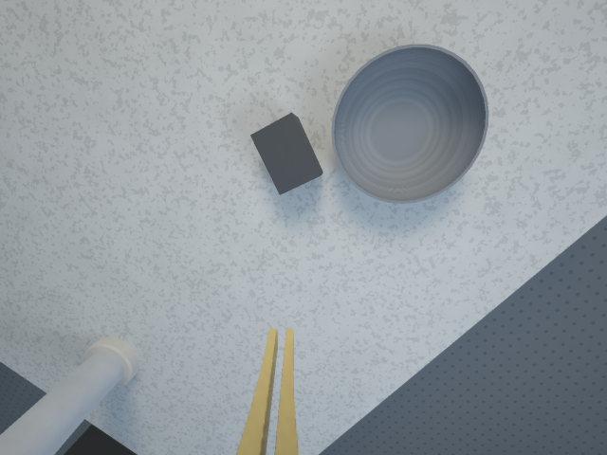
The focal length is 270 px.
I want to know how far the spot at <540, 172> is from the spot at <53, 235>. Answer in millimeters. 694mm
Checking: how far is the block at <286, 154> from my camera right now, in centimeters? 30.7cm
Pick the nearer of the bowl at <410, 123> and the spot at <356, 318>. The bowl at <410, 123>
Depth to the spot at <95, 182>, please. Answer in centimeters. 40.5cm
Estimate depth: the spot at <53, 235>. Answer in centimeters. 44.0cm
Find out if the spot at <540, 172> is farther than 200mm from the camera Yep
